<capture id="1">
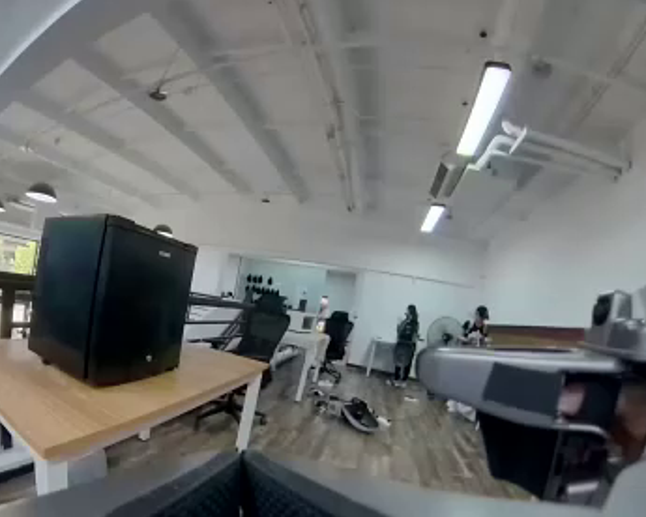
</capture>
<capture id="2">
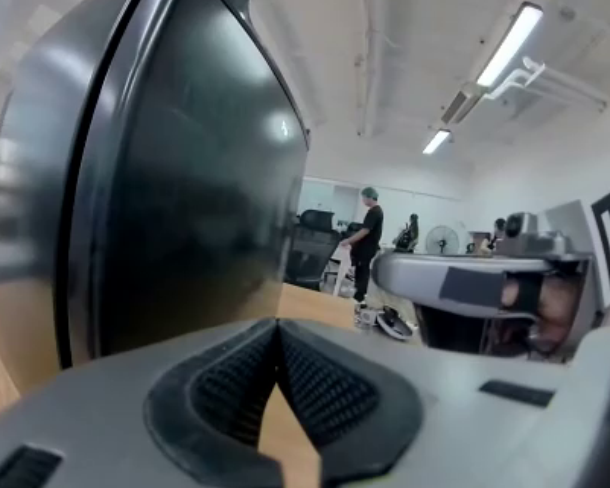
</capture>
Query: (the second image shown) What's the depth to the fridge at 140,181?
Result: approximately 10 cm
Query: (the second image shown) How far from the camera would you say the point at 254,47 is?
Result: approximately 15 cm
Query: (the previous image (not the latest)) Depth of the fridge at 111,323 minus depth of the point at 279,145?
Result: approximately -432 cm
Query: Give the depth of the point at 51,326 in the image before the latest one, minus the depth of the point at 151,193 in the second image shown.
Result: 49 cm
